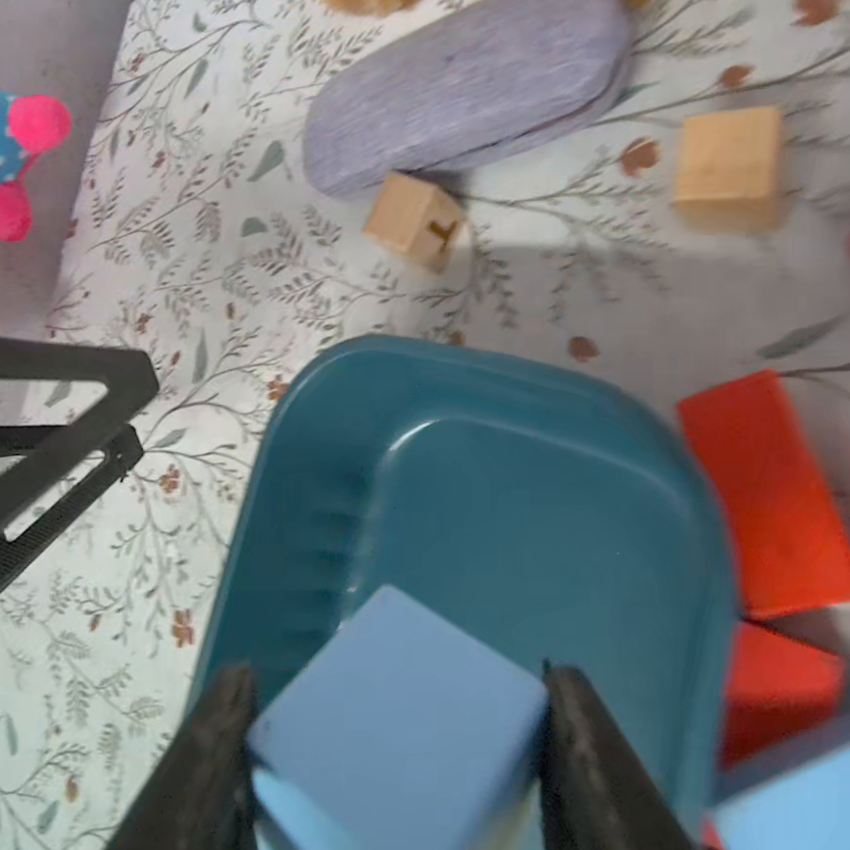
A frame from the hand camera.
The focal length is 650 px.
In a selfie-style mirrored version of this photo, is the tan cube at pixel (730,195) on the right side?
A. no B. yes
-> A
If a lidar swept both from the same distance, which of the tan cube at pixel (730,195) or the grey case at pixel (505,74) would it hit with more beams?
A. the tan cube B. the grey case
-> B
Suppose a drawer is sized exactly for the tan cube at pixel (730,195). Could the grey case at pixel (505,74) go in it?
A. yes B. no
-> B
